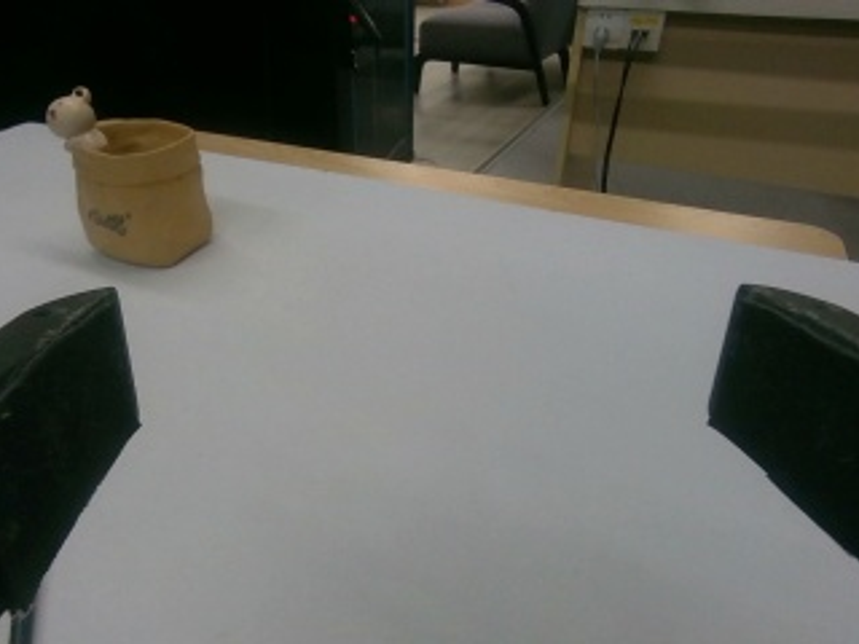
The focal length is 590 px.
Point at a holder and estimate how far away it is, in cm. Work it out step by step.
Position in the image: (140, 186)
Opposite edges: (77, 204), (201, 181)
Span in pixels = sqrt((201 - 77)**2 + (204 - 181)**2) = 126 px
Actual span ~ 7.9 cm
Distance from the camera = focal length * actual span / span in pixels = 590 * 7.9 / 126 = 37.0 cm
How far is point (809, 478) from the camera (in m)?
0.074
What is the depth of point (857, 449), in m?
0.068
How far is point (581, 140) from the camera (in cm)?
156.1
